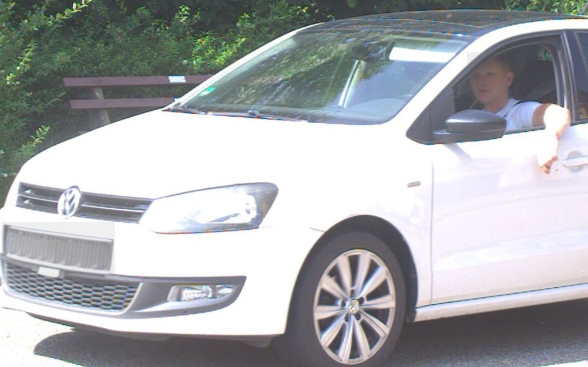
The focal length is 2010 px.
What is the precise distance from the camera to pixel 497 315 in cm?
818

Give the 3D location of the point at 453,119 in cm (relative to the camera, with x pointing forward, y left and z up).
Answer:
(823, -65, 26)

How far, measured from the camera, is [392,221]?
7.82 m

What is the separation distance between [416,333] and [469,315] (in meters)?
0.44

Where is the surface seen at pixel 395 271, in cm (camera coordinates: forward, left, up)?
(775, -39, -33)

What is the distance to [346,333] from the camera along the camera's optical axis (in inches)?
305

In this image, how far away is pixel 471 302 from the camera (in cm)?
822

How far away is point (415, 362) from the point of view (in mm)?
7900

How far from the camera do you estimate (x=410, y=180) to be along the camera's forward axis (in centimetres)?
791

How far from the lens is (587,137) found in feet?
29.1

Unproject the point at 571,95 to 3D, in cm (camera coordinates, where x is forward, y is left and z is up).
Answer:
(919, -126, 40)

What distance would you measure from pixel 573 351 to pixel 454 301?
109 cm

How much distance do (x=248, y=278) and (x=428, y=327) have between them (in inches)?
29.3

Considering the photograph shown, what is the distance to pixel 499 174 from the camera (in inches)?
323

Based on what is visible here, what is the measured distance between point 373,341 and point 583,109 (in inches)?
73.9

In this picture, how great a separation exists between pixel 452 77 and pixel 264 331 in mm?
2607

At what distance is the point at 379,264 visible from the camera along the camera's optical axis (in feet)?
25.4

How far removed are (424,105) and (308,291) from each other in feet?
7.98
